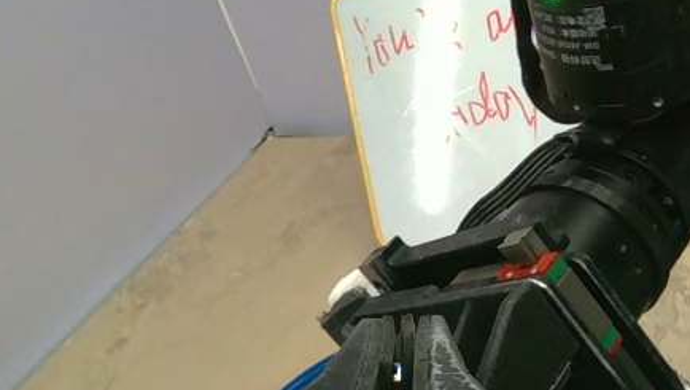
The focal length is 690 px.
Question: depth of the spot at (438,142)
Answer: Approx. 661 millimeters.

Question: depth of the spot at (259,70)
Answer: Approx. 1040 millimeters.

Question: depth of the spot at (188,362)
Answer: Approx. 657 millimeters.

Question: depth of the spot at (126,140)
Answer: Approx. 857 millimeters.

Question: depth of the spot at (197,362)
Answer: Approx. 653 millimeters.

Question: depth of the spot at (62,105)
Answer: Approx. 787 millimeters.

Question: depth of the spot at (121,284)
Answer: Approx. 814 millimeters.

